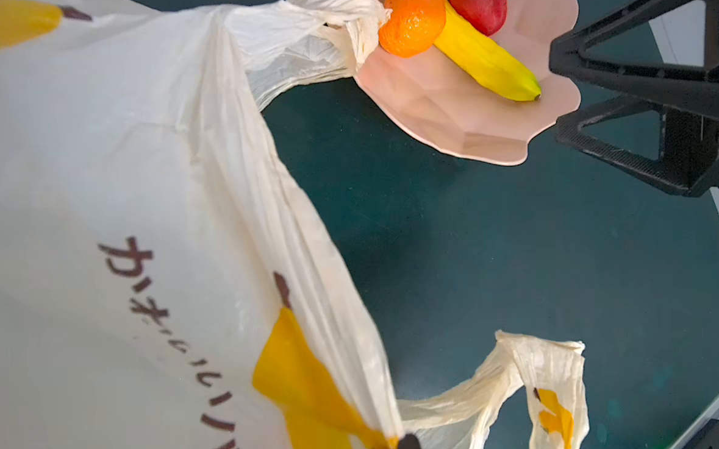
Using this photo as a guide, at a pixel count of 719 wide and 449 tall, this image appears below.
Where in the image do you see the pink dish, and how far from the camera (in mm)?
[453,127], 345 mm

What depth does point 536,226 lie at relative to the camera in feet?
1.260

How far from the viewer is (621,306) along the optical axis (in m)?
0.409

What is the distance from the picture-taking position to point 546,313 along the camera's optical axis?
0.369 metres

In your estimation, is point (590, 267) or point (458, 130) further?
point (590, 267)

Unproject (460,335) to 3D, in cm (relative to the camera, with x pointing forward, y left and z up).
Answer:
(33.2, -8.5, -8.7)

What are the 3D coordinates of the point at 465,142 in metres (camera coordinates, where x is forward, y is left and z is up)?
(0.330, -0.087, 0.062)

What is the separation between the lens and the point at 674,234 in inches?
18.32

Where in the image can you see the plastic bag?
(67,183)

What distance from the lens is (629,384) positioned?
0.393 meters

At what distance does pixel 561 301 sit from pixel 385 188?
0.205 meters

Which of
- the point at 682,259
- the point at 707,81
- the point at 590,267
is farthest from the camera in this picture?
the point at 682,259

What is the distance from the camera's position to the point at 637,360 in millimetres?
404

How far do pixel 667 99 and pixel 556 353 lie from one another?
0.111 meters

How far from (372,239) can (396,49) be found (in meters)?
0.143

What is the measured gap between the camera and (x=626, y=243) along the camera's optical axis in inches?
16.88

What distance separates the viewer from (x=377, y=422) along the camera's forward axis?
0.225 ft

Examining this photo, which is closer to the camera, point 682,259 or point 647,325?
point 647,325

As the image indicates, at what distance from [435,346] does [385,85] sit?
19.6cm
